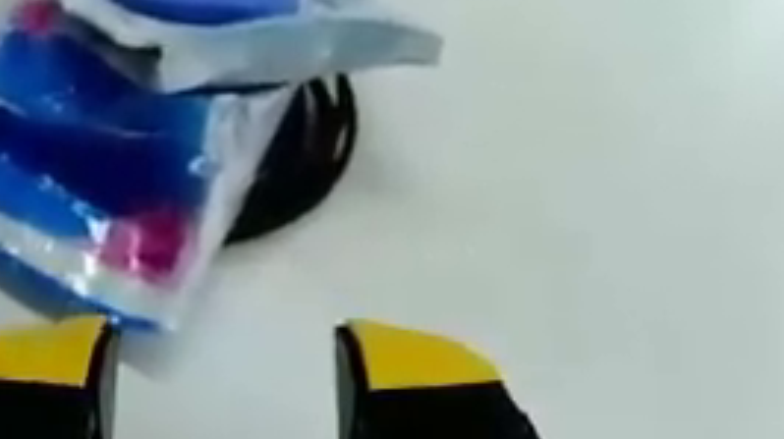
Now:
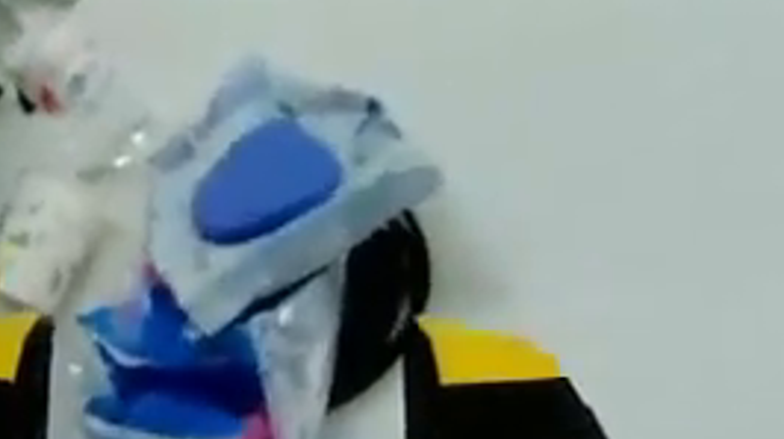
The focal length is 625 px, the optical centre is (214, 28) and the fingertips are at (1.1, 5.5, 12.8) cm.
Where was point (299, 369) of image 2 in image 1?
[211, 186]
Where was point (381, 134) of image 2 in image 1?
out of view
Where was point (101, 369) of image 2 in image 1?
out of view
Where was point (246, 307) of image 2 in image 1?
[207, 82]
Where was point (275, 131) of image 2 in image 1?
out of view
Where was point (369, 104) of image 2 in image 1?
out of view
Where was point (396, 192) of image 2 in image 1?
[394, 42]
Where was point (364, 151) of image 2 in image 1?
out of view
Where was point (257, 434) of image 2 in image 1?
[135, 245]
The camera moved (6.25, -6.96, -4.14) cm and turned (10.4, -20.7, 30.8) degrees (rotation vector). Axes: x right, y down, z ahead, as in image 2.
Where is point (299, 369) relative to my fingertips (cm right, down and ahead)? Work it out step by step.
Match in image 1: (211, 186)
Lens distortion: large, but it has little effect on this depth
Corrected for the turn = (211, 186) rotated by (-10.4, 20.7, -30.8) degrees = (576, 240)
Disparity in x = 576 − 299 = 277 px
Pixels from centre = 576 − 214 = 362 px
Depth = (focal length × move right − pixels from centre × move ahead) / disparity = (625 × 6.25 − 362 × (-4.14)) / 277 = (3906.25 − (-1498.68)) / 277 = 5404.93 / 277 = 19.5 cm
Right of the camera ≈ 3.0 cm
Down from the camera ≈ 12.0 cm
From the fingertips = (right, down, depth) − fingertips = (3.0, 12.0, 19.5) − (1.1, 5.5, 12.8) = (1.9, 6.5, 6.7) cm
Between the fingers? no
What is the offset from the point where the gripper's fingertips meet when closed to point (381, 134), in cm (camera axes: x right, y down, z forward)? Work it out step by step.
Match in image 1: out of view, so can't triangulate
Estimated depth ≈ 26.3 cm
Right of the camera ≈ 7.3 cm
Down from the camera ≈ 4.6 cm
From the fingertips = (right, down, depth) − fingertips = (7.3, 4.6, 26.3) − (1.1, 5.5, 12.8) = (6.2, -0.9, 13.5) cm
Between the fingers? no
